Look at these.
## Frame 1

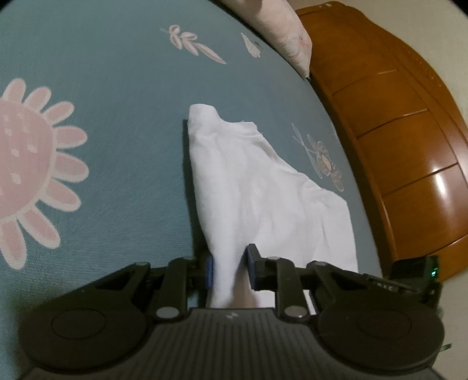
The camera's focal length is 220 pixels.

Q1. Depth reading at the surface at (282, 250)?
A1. 7.6 inches

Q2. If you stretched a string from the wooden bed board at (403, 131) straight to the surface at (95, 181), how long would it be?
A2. 36.9 inches

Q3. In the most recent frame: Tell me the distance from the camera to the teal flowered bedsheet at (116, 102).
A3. 5.6 inches

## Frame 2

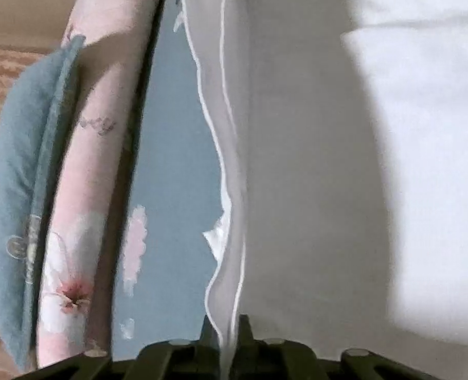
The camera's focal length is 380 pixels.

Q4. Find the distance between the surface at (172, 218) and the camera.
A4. 17.2 inches

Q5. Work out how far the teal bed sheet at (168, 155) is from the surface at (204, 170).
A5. 5.4 inches

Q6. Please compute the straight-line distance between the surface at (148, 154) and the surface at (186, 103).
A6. 7.0 inches

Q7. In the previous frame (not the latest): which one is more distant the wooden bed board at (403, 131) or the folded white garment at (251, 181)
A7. the wooden bed board

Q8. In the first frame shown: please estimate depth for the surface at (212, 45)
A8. 12.2 inches

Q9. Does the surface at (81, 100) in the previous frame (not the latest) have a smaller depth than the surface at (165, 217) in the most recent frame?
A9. yes

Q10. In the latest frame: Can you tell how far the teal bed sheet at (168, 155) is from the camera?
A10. 19.3 inches

